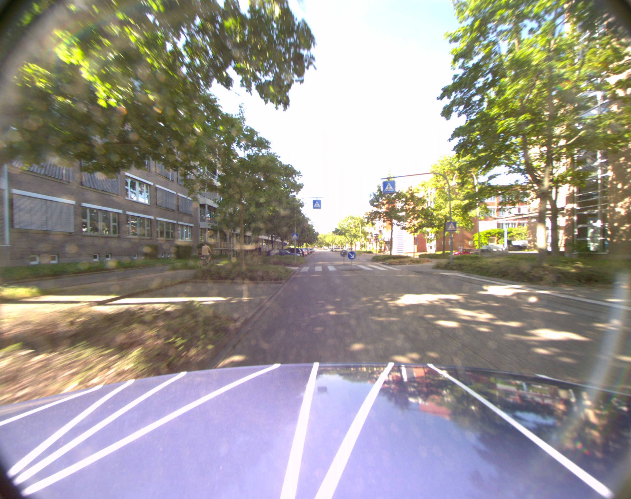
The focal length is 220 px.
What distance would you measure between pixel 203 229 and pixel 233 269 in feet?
84.6

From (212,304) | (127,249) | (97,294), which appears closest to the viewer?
(212,304)

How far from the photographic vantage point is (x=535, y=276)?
8.14m

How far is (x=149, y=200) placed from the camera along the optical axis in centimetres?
2313

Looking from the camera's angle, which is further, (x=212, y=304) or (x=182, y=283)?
(x=182, y=283)

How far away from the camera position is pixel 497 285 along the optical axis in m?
8.13

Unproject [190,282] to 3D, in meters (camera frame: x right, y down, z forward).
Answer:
(-5.72, 1.39, 10.07)

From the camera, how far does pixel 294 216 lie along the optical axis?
21.5 meters

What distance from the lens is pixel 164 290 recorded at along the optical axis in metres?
8.59

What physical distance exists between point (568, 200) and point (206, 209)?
1512 inches

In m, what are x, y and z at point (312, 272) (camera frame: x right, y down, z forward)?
(-0.31, 1.40, 15.44)

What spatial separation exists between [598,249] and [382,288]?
55.7ft

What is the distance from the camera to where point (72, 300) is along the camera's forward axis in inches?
256

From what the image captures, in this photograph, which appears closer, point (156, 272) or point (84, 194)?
point (156, 272)

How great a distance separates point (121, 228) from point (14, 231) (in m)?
6.91

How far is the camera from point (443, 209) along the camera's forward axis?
23261 mm

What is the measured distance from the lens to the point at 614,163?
13392 mm

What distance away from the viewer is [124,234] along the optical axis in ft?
65.5

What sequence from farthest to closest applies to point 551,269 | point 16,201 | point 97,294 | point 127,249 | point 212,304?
point 127,249 → point 16,201 → point 551,269 → point 97,294 → point 212,304

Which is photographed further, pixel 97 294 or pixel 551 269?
pixel 551 269

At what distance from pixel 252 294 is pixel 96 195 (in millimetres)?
18756

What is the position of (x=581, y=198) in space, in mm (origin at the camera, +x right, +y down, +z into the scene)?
(18417, -3681, 15414)

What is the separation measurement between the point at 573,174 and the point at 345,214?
4488 centimetres
